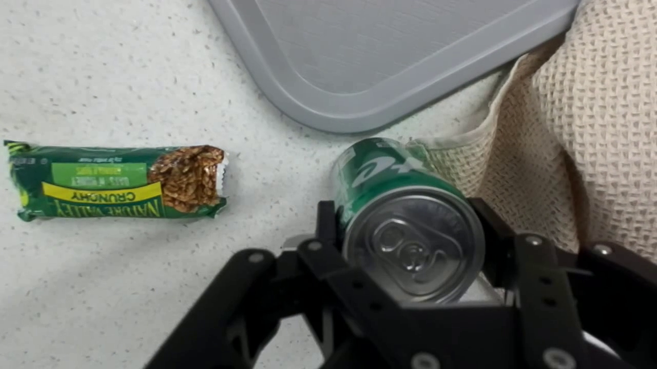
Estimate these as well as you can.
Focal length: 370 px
Question: How much distance lies between the green can @ x=411, y=225 and the tan cloth @ x=600, y=128, point to point? No need to be exact.
Answer: 9 cm

Question: Could you check which is nearer to the camera, the granola bar or the green can?
Answer: the green can

Question: Would you mind estimating how wide the granola bar is? No need to be exact.
Answer: 4 cm

